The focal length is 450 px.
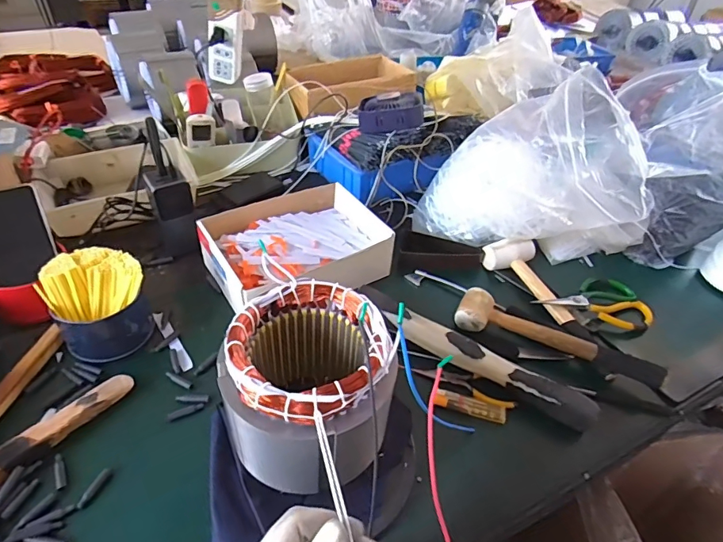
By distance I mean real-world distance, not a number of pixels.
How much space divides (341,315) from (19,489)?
1.150ft

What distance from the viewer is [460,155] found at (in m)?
0.77

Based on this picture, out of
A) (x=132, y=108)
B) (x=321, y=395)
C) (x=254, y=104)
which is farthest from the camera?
(x=132, y=108)

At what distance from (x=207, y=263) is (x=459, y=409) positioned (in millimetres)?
424

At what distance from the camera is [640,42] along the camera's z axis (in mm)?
1851

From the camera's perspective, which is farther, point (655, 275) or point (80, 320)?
point (655, 275)

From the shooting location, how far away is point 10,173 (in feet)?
2.40

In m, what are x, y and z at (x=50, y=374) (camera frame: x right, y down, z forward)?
(-0.374, 0.124, 0.542)

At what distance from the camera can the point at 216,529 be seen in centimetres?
41.5

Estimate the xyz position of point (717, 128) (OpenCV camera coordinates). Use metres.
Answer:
(0.563, -0.225, 0.712)

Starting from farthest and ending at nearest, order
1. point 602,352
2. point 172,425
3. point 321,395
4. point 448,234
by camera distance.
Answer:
point 448,234, point 602,352, point 172,425, point 321,395

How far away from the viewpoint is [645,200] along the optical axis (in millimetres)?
622

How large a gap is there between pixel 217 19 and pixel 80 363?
64.9 centimetres

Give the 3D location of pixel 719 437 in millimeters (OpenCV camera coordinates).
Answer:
(742, 344, 933)

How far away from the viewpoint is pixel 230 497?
0.43 metres

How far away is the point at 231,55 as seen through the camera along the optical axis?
88.4 cm

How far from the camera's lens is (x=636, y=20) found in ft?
6.19

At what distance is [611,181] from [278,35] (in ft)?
3.90

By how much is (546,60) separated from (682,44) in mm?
1052

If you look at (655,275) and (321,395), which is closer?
(321,395)

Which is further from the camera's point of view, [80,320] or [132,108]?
[132,108]

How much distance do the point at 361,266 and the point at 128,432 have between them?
36.1 cm

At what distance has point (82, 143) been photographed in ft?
2.82
